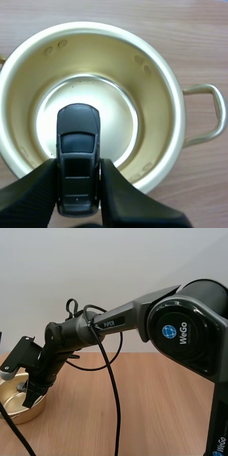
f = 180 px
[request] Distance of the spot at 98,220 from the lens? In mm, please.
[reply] 187 mm
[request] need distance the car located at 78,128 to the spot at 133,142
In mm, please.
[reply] 117 mm
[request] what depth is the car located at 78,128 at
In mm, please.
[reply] 105 mm
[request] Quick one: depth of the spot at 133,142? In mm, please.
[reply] 212 mm
